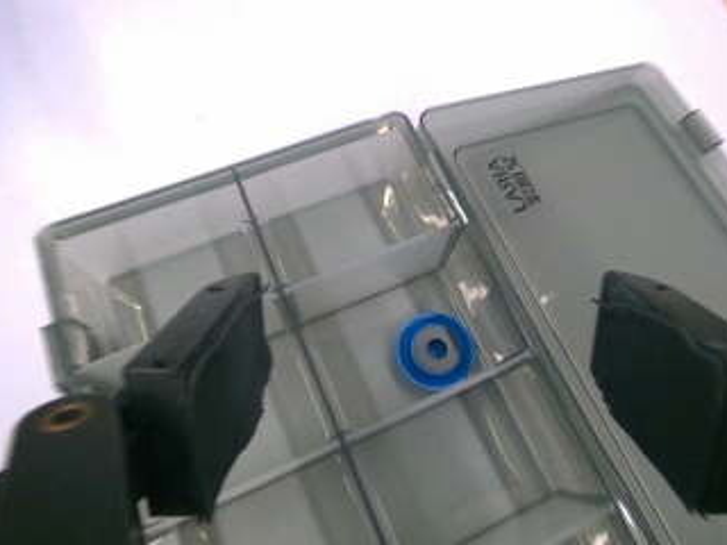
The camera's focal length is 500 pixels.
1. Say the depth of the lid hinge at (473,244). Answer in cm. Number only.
16.8
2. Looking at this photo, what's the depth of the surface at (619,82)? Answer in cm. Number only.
22.7
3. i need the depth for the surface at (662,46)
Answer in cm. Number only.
25.5
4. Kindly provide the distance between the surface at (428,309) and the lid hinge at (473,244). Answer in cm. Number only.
4.0
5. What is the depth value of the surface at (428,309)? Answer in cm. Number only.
19.7
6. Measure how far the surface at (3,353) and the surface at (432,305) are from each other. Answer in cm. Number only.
16.2
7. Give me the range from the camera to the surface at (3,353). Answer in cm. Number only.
18.7
